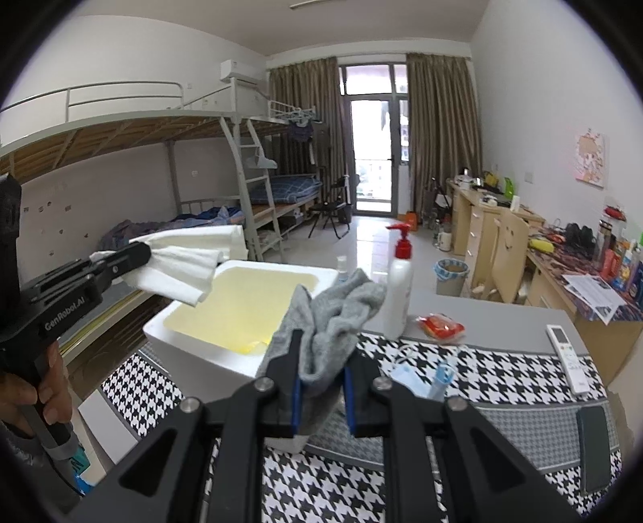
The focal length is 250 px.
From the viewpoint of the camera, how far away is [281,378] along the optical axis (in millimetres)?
83

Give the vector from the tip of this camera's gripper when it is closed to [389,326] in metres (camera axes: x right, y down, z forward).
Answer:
(0.112, 0.052, 0.273)

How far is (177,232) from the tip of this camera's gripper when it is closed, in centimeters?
14.5

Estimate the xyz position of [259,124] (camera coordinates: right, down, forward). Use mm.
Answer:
(-693, -1641, 2293)

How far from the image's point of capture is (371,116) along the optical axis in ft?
10.721

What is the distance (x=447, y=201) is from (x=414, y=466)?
10.609 ft

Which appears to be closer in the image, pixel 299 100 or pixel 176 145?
pixel 176 145

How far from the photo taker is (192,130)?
6.064 ft

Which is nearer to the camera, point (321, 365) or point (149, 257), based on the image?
point (321, 365)

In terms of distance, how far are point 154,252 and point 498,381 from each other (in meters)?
0.475

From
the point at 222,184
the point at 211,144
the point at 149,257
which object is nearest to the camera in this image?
the point at 149,257

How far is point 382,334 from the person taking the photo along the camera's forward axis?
430 mm

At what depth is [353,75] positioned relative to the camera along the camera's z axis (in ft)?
9.881

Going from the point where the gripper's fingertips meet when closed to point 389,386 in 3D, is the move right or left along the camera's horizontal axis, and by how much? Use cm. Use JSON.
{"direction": "right", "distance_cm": 2.2}

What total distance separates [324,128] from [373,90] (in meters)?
1.081

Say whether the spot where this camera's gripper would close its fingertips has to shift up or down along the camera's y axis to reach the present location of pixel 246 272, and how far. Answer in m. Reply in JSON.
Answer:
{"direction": "up", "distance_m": 0.039}

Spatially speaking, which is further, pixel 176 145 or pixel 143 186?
pixel 176 145

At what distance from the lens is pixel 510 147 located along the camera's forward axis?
1761 mm

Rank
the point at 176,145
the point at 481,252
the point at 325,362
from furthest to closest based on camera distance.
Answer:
the point at 176,145 > the point at 481,252 > the point at 325,362

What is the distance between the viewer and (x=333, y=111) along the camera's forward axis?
3223mm

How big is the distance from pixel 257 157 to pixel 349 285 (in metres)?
2.197

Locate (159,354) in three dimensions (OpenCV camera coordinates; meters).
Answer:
(-0.180, 0.089, 0.219)

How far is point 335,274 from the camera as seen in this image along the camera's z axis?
0.298 m

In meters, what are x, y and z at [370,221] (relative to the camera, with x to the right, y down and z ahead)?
(0.742, -0.802, 3.682)

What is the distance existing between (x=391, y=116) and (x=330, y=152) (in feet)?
3.781

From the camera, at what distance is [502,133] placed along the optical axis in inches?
73.73

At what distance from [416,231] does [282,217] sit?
185.2 centimetres
